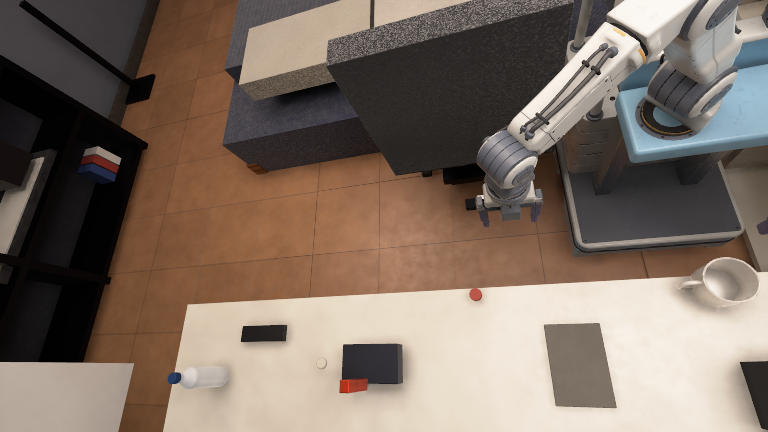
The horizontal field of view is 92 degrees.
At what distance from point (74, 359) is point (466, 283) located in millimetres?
2454

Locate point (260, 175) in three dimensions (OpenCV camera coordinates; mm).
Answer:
(-818, -268, 2483)

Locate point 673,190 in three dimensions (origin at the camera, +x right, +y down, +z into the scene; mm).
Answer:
(1131, -100, 1465)

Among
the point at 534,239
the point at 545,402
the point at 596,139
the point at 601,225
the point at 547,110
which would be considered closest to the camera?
the point at 547,110

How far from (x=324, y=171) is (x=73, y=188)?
6.429 feet

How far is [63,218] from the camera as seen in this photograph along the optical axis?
266.8cm

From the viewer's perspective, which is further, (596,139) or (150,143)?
(150,143)

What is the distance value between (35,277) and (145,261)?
615mm

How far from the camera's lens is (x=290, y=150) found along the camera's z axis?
222.7 centimetres

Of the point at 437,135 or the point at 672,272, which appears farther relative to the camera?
the point at 672,272

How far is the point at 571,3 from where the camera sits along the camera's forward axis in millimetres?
792

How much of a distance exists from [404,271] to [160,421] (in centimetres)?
159.1

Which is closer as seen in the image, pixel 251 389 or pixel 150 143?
pixel 251 389

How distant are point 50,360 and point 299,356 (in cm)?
229.8

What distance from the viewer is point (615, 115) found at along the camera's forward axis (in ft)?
4.063

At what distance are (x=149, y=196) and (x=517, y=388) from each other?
2.806 meters

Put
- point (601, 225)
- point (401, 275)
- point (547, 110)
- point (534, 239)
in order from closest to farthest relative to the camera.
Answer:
point (547, 110) → point (601, 225) → point (534, 239) → point (401, 275)

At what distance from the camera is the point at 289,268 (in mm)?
2156

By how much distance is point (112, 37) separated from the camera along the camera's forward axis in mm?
3302

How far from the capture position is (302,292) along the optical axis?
6.803ft

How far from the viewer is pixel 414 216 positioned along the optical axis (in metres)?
2.022

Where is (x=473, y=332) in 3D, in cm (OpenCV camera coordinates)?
(24.5, 31.9, 102.5)

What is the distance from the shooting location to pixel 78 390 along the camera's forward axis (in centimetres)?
117.0
